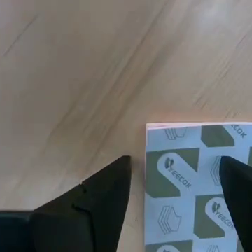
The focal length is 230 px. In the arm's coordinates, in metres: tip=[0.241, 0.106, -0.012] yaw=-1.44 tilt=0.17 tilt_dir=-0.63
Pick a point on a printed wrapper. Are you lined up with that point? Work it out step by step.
Printed wrapper: at (206, 183)
Where the gripper would land: (179, 166)
Offset right in the image ≈ 0.014 m
Offset up in the image ≈ -0.010 m
Image right, in the arm's axes = (cos(yaw), sin(yaw)) = (cos(-1.44), sin(-1.44)) = (0.130, -0.991)
Image up, in the arm's axes = (-sin(yaw), cos(yaw)) = (0.991, 0.130)
Move = offset right × image right + offset up × image up = 0.014 × (0.130, -0.991) + (-0.010) × (0.991, 0.130) = (-0.008, -0.015) m
Target = tip + move = (0.241, 0.106) + (-0.008, -0.015) = (0.233, 0.091) m
Length of the move = √((-0.008)² + (-0.015)²) = 0.017 m
Lined up (within 0.02 m)? 0.017 < 0.02, so yes
